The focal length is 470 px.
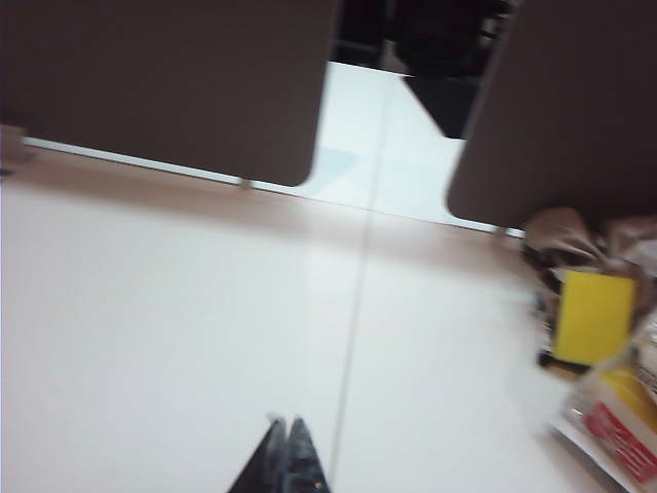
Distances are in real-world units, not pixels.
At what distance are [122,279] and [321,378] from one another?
26.1 centimetres

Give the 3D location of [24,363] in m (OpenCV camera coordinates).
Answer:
(-0.292, 0.111, 0.440)

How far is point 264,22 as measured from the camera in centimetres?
57.4

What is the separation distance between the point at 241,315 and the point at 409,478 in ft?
0.789

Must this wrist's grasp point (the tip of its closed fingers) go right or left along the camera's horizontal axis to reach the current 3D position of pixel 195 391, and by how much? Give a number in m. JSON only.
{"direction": "left", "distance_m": 0.122}

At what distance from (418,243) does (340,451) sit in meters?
0.349

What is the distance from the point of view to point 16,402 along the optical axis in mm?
408

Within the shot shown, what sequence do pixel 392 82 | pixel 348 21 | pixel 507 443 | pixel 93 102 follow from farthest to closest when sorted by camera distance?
pixel 348 21
pixel 392 82
pixel 93 102
pixel 507 443

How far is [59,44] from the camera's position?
621 millimetres

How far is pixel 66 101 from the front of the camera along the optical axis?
2.204 ft

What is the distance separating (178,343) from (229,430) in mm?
115

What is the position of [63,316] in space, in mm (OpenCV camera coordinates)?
(-283, 75, 489)

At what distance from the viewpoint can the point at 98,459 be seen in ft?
1.249

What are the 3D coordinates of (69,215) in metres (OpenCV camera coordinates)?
(-0.352, -0.040, 0.623)

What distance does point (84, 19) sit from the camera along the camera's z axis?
0.597 metres

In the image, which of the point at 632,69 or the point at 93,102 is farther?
the point at 93,102

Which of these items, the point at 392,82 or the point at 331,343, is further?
the point at 392,82

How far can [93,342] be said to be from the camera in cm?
47.0

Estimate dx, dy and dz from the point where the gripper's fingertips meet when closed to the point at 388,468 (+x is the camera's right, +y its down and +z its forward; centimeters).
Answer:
(5.6, 15.8, 31.4)

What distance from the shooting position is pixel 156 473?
37.9 centimetres

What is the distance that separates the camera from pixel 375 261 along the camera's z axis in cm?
64.1

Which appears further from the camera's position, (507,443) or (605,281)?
(605,281)

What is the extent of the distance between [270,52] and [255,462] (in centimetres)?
47.5

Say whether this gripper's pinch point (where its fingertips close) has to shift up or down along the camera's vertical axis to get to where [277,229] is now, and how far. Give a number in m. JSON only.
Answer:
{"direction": "up", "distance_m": 0.059}

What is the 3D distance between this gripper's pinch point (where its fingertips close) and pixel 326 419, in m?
0.366

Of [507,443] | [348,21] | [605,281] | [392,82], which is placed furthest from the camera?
[348,21]

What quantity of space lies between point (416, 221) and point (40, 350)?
20.47 inches
